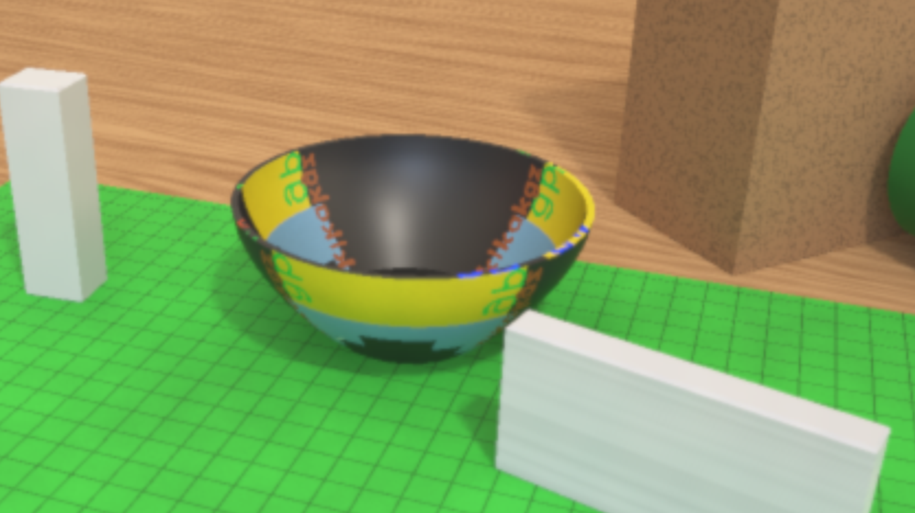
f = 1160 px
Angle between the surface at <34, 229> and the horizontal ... 90°
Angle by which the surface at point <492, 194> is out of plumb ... 28°
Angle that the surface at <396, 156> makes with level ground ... 73°
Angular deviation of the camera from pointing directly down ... 64°
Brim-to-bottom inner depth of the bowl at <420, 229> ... 1.4 in
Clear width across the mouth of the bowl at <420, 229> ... 3.8 in
